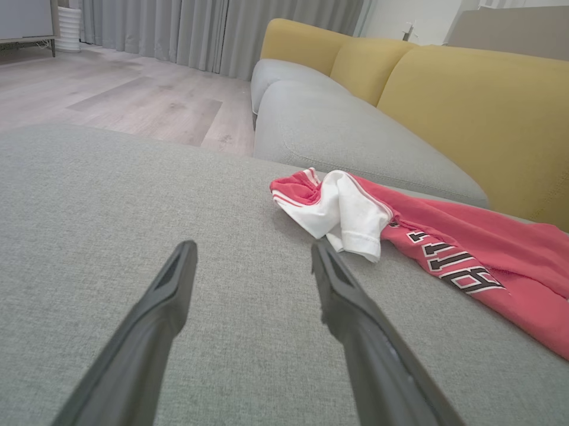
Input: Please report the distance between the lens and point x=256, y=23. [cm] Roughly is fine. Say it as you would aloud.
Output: Three hundred nineteen centimetres.
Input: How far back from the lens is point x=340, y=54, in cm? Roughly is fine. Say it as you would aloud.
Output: Two hundred fifty-one centimetres.
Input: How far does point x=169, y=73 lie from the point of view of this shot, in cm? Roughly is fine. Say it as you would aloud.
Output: Two hundred seventy-six centimetres.
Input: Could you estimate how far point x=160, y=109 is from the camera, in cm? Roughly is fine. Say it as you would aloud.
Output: One hundred seventy-two centimetres.
